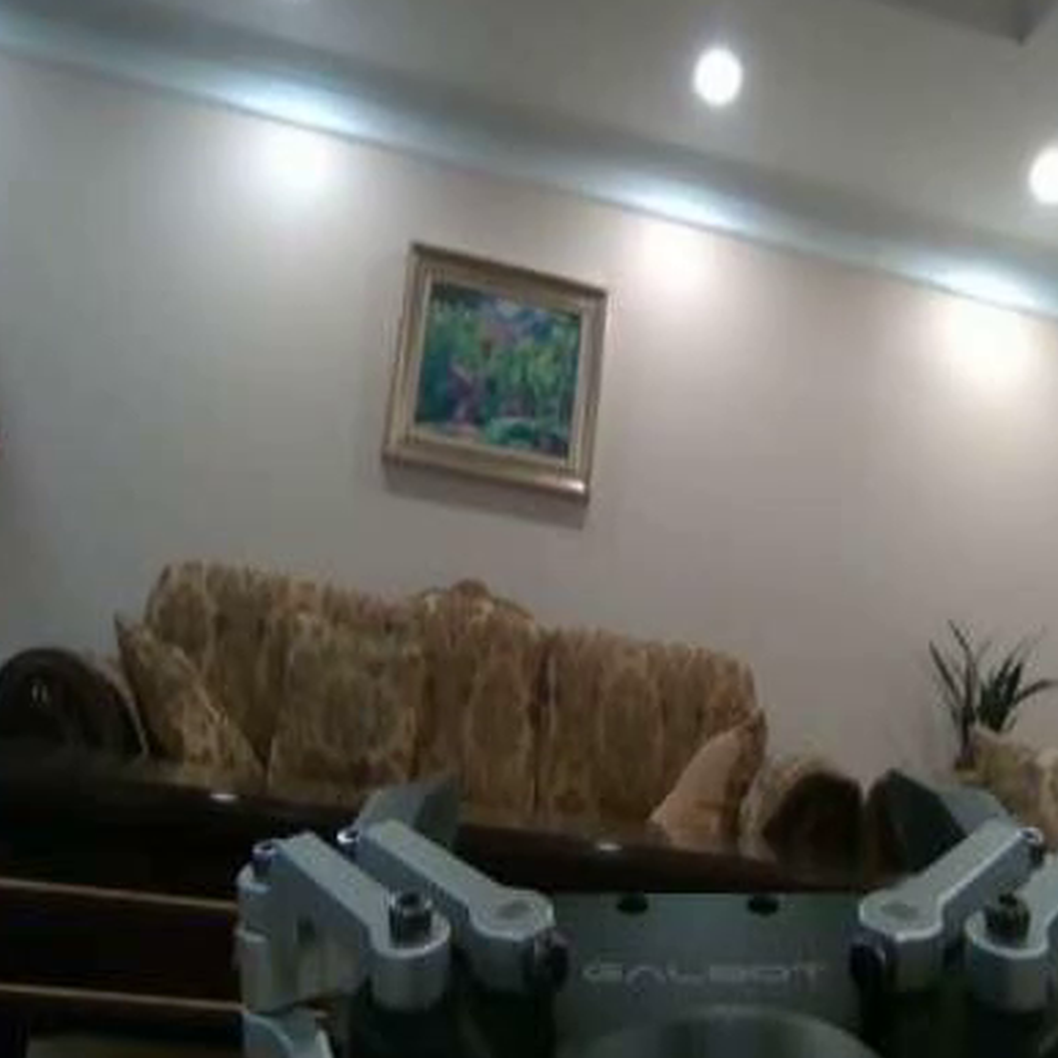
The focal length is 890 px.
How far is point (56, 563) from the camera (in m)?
2.932
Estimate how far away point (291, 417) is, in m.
3.180
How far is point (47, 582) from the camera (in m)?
2.916
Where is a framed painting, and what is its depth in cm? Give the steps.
Position in the image: (494, 368)
Edges: (396, 351), (597, 392)
Size in the image = √((597 - 396)² + (392 - 351)²) = 205 px
Actual size ≈ 76.7 cm
Distance = focal length × actual size / size in the image = 890 × 76.7 / 205 = 333.0 cm
